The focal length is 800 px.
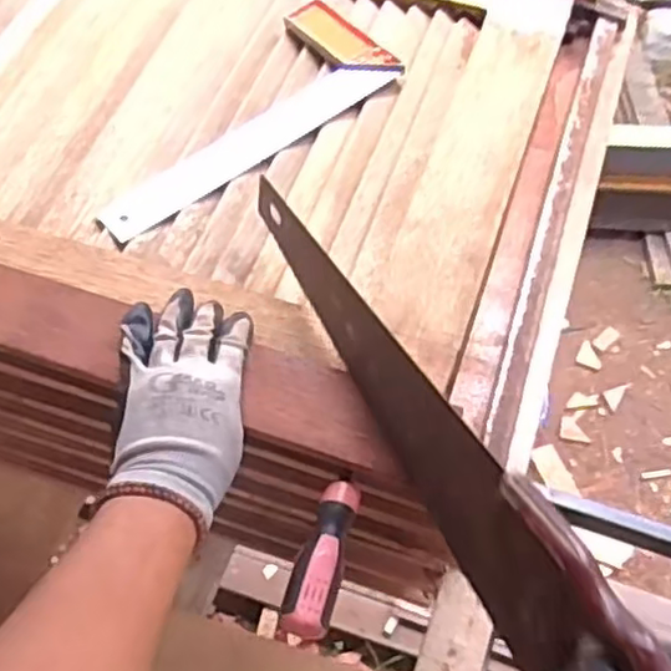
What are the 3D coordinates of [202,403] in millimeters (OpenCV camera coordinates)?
(-83, 43, 486)

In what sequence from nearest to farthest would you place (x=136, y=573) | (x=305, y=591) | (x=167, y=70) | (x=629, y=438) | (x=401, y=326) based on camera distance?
(x=136, y=573) → (x=305, y=591) → (x=401, y=326) → (x=167, y=70) → (x=629, y=438)

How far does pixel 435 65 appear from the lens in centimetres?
76.2

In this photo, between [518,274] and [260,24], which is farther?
[260,24]

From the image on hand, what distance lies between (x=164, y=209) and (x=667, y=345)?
6.061 ft

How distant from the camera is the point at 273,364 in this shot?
1.804 feet

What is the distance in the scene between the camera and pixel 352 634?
179.1 cm

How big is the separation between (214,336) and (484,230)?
23.3 cm

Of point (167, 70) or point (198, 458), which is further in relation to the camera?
point (167, 70)

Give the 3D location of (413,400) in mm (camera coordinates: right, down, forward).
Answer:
(45, 39, 477)

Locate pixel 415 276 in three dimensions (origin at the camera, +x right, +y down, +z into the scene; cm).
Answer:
(5.7, -4.2, 61.3)

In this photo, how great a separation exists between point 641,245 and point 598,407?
0.496 metres

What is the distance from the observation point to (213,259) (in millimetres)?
629

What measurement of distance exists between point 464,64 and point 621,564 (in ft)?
4.814

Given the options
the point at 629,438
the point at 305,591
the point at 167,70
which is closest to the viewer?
the point at 305,591

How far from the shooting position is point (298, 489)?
66.3 centimetres

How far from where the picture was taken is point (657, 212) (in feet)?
7.655

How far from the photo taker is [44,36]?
0.766 metres

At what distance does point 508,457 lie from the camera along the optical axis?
0.572 metres

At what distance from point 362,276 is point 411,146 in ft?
0.490

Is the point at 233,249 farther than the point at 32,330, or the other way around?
the point at 233,249

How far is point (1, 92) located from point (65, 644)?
571mm

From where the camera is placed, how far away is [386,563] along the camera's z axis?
0.717 m
